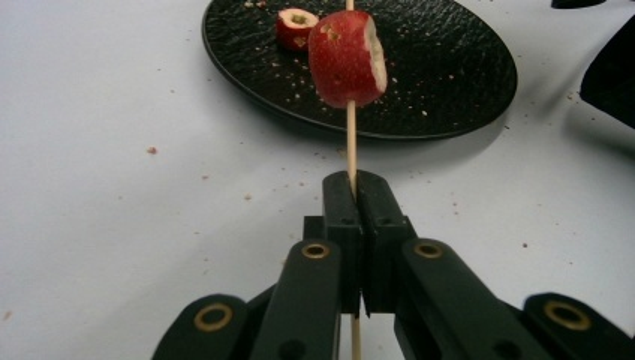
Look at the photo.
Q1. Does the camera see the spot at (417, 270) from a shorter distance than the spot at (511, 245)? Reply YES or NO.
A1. YES

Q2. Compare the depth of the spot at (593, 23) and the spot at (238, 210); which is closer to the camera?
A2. the spot at (238, 210)

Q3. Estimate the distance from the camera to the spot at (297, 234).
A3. ~0.145 m

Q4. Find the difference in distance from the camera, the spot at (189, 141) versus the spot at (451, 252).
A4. ~0.101 m

